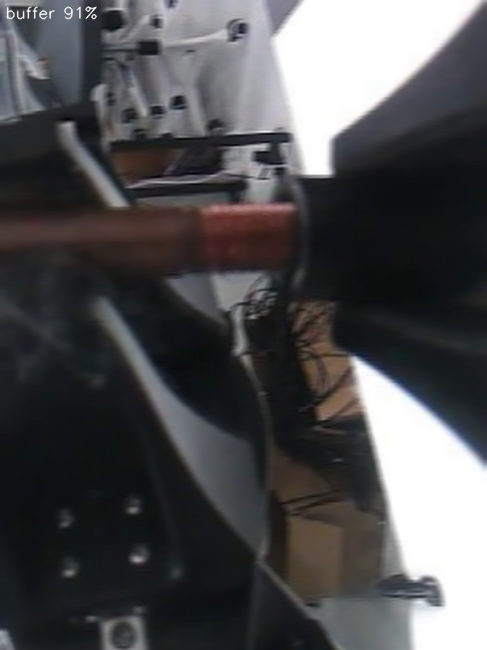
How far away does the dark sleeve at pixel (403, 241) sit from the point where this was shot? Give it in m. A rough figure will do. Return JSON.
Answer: {"value_m": 0.1}
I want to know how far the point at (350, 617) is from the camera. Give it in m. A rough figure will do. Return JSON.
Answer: {"value_m": 2.5}
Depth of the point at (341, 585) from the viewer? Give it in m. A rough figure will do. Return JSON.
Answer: {"value_m": 2.2}
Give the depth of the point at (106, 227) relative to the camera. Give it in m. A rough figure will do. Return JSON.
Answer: {"value_m": 0.1}
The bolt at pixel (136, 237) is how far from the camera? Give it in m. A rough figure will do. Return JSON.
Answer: {"value_m": 0.1}
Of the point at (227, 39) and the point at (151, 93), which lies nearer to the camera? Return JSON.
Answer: {"value": "point at (227, 39)"}
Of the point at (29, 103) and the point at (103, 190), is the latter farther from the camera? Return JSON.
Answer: {"value": false}
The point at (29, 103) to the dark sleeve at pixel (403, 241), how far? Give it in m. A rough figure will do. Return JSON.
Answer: {"value_m": 2.5}
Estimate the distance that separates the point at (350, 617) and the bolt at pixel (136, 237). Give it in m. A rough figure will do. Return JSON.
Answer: {"value_m": 2.6}
